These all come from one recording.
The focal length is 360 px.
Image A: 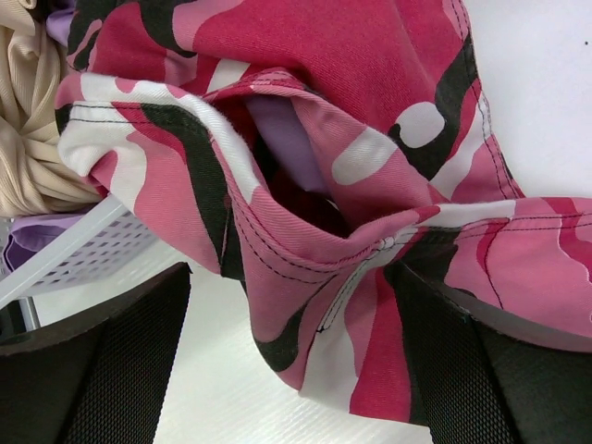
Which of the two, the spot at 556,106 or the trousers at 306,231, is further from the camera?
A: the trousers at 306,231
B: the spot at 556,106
B: the spot at 556,106
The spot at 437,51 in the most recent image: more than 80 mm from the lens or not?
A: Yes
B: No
A: Yes
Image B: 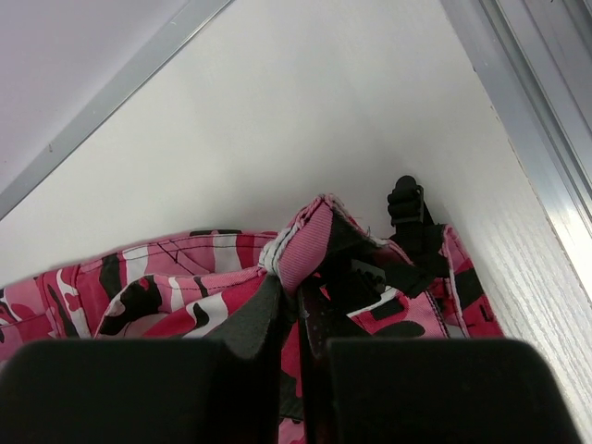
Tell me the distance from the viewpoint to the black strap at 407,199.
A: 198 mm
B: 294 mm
A: 198 mm
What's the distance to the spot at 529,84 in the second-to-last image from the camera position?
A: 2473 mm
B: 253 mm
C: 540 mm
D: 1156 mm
B: 253 mm
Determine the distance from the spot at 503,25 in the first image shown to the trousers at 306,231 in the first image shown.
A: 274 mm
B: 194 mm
A: 274 mm
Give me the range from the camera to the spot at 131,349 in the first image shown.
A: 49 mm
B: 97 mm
B: 97 mm
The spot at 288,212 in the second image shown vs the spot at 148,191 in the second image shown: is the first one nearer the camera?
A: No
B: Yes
B: Yes
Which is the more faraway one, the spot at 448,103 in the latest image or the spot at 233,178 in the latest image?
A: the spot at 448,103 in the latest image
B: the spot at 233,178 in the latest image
B: the spot at 233,178 in the latest image
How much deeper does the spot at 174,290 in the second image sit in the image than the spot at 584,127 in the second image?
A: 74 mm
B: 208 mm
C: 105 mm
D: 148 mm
A: 74 mm
